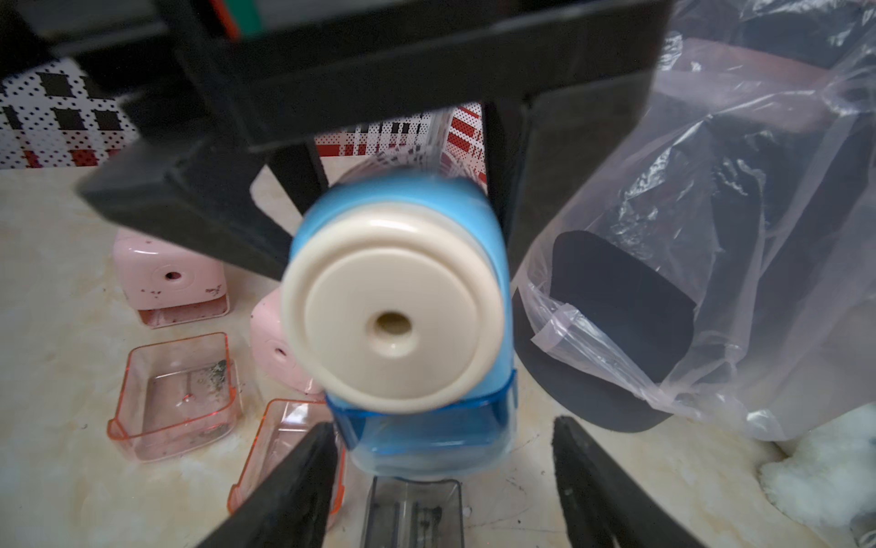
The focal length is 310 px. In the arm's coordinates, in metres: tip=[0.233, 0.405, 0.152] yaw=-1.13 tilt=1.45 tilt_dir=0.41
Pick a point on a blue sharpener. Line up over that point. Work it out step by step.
Blue sharpener: pixel (398, 308)
Spot straight below the gripper: (443, 444)
Gap right in the image ≈ -0.024 m
Gap up in the image ≈ -0.003 m
Image right, in the arm's axes = (cos(yaw), sin(yaw)) = (cos(-1.13), sin(-1.13)) = (0.427, -0.904)
Image up, in the arm's axes = (-sin(yaw), cos(yaw)) = (0.904, 0.427)
Move = gap right * image right + gap up * image up = -0.024 * (0.427, -0.904) + (-0.003) * (0.904, 0.427) = (-0.013, 0.020) m
New position = tip + move = (0.233, 0.405) + (-0.013, 0.020) = (0.220, 0.425) m
Distance to move = sqrt((-0.013)^2 + 0.020^2) = 0.024 m
Lined up already (within 0.02 m)? 0.024 >= 0.02, so no
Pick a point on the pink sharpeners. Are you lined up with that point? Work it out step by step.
Pink sharpeners: pixel (170, 275)
Spot straight below the gripper: (443, 444)
Gap right in the image ≈ -0.175 m
Gap up in the image ≈ 0.120 m
Image right, in the arm's axes = (cos(yaw), sin(yaw)) = (cos(-1.13), sin(-1.13)) = (0.427, -0.904)
Image up, in the arm's axes = (-sin(yaw), cos(yaw)) = (0.904, 0.427)
Move = gap right * image right + gap up * image up = -0.175 * (0.427, -0.904) + 0.120 * (0.904, 0.427) = (0.034, 0.209) m
New position = tip + move = (0.233, 0.405) + (0.034, 0.209) = (0.267, 0.614) m
Distance to move = sqrt(0.034^2 + 0.209^2) = 0.212 m
Lined up (within 0.02 m)? 0.212 >= 0.02, so no
